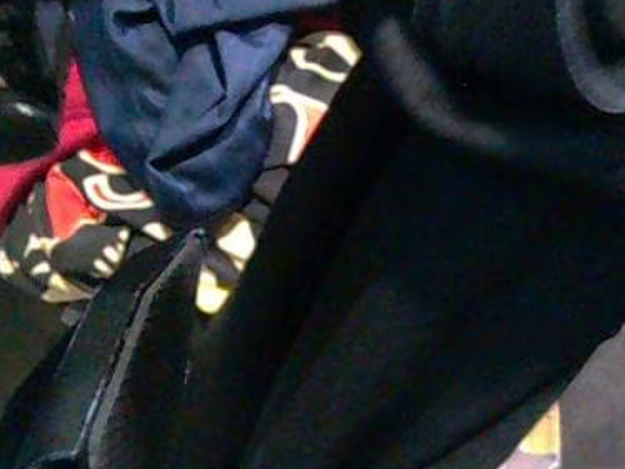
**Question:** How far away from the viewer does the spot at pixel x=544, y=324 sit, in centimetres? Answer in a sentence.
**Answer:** From where the picture was taken, the spot at pixel x=544, y=324 is about 10.6 cm away.

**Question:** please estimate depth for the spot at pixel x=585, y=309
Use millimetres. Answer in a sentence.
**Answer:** From where the picture was taken, the spot at pixel x=585, y=309 is about 100 mm away.

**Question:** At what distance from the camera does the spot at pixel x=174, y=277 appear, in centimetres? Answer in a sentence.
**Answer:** The distance between the lens and the spot at pixel x=174, y=277 is 9.4 cm.

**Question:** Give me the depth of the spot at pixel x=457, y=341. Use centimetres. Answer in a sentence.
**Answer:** The depth of the spot at pixel x=457, y=341 is 11.6 cm.

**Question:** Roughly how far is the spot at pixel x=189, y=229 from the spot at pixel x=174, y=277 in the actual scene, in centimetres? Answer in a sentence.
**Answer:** As the crow flies, the spot at pixel x=189, y=229 to the spot at pixel x=174, y=277 is 22.9 cm.

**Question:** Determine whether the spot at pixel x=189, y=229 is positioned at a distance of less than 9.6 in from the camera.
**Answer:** Nope.

